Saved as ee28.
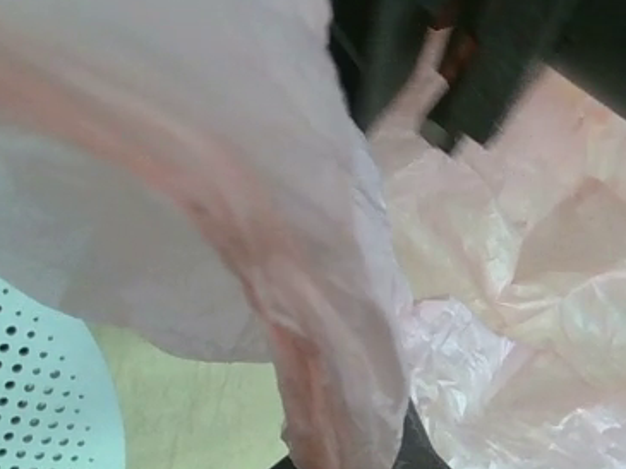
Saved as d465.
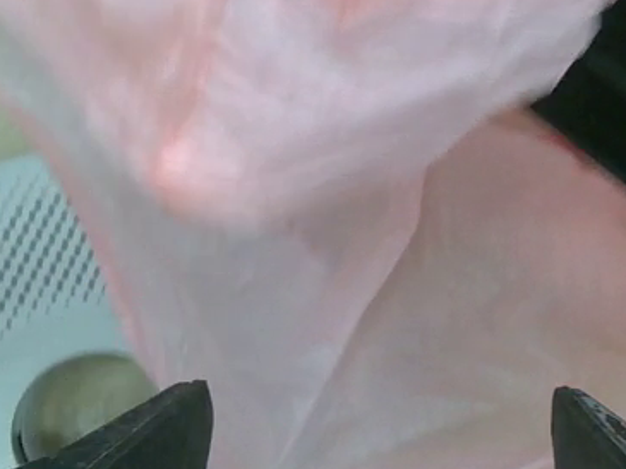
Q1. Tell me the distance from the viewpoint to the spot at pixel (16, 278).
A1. 26.7 cm

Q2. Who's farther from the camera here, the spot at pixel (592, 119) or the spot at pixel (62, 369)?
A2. the spot at pixel (62, 369)

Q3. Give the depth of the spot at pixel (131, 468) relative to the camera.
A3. 10.8 cm

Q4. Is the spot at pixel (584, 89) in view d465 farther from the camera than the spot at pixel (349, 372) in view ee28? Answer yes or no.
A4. yes

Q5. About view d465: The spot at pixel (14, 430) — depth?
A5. 26.6 cm

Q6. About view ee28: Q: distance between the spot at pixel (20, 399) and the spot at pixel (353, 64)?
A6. 12.0 cm

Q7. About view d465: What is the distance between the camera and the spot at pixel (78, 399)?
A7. 29.6 cm

